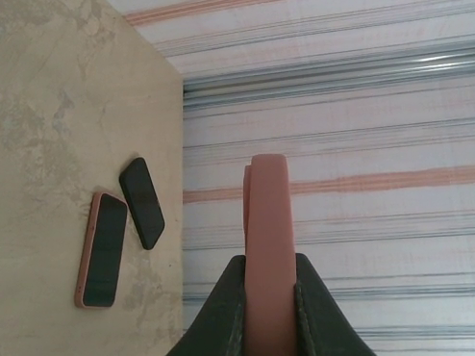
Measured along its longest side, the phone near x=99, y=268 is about 5.8 in.
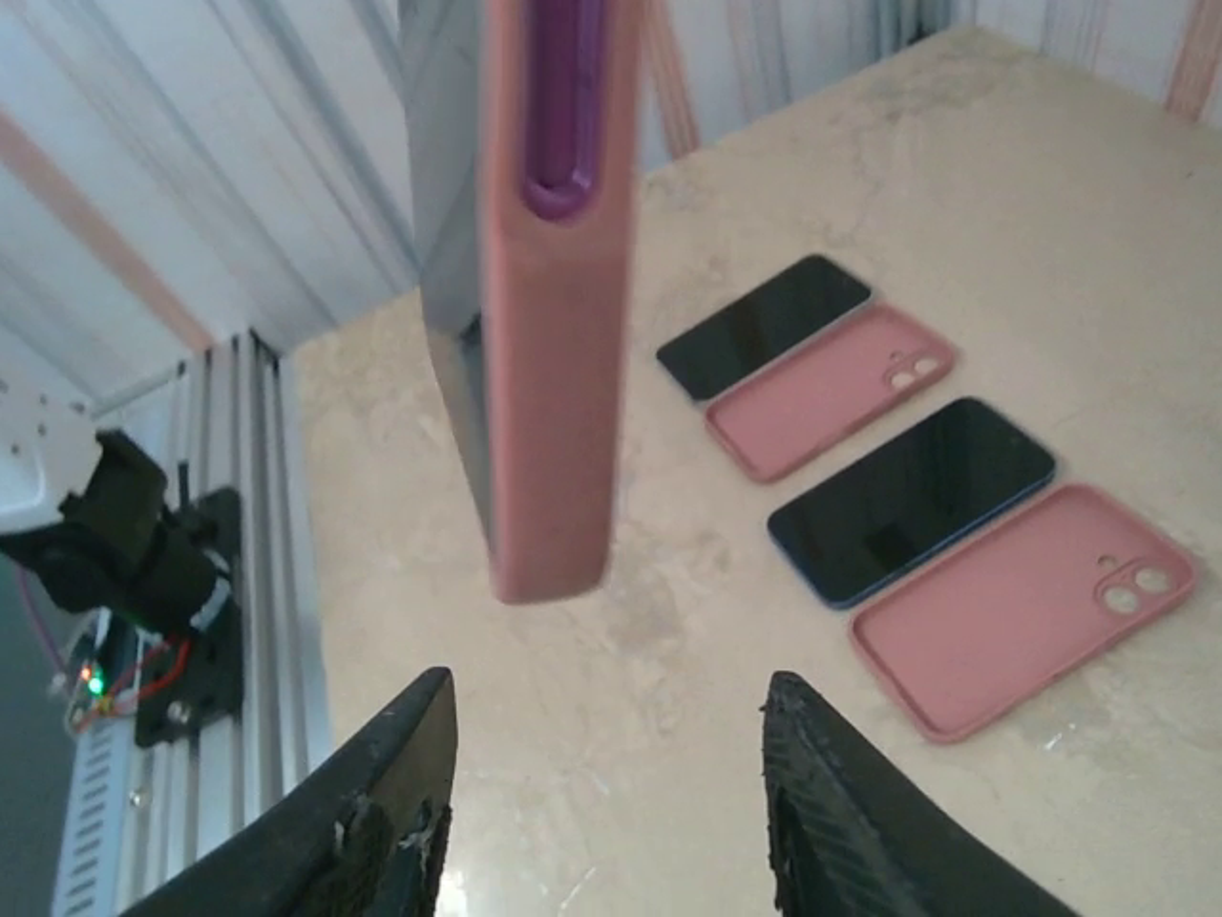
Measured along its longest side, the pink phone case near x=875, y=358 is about 6.0 in.
